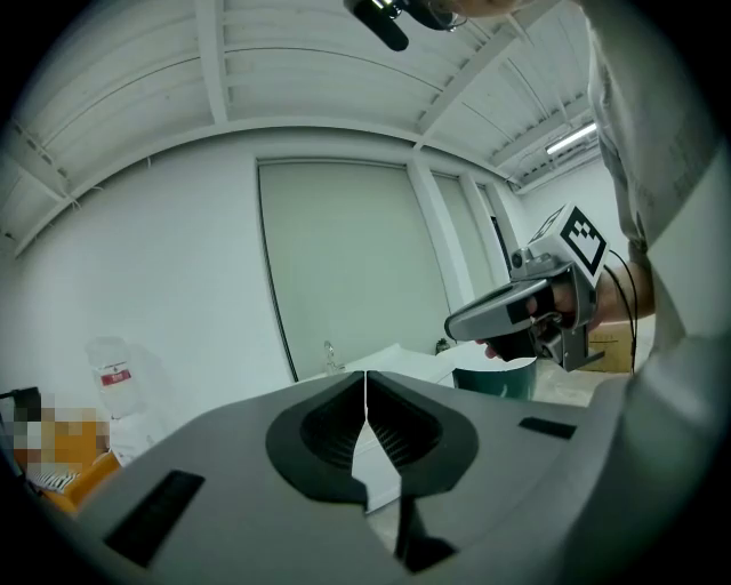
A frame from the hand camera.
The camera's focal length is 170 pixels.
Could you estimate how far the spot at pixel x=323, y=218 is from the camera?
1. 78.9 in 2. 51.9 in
2. 51.9 in
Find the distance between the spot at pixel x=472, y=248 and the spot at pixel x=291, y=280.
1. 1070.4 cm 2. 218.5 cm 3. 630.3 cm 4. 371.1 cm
2. 218.5 cm
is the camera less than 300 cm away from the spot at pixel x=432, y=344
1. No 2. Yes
2. Yes
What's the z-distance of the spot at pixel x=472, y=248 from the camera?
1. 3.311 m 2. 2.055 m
2. 2.055 m
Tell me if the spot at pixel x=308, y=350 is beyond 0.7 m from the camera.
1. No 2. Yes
2. Yes
